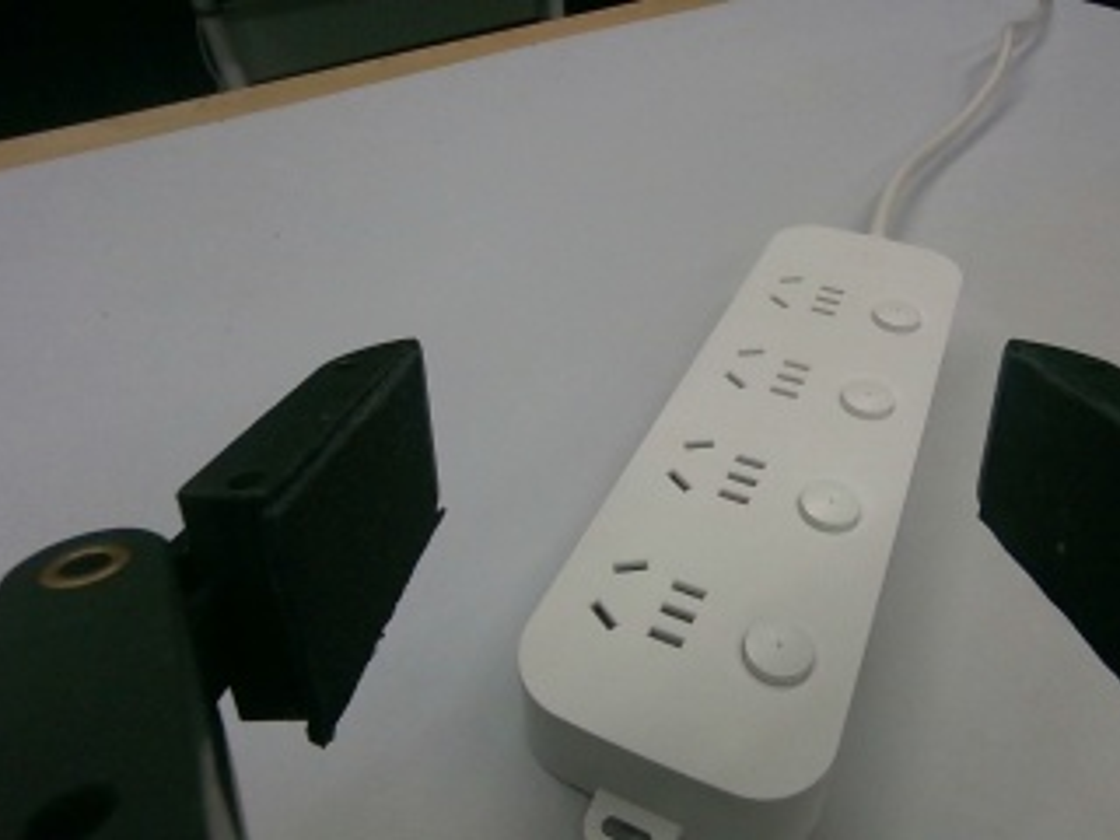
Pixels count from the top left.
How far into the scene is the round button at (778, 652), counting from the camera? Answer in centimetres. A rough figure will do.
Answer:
16 centimetres
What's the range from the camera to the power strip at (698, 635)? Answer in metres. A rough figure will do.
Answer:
0.16 metres
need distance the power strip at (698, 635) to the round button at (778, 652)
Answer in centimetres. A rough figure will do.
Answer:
2 centimetres
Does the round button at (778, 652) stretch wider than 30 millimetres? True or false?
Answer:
false
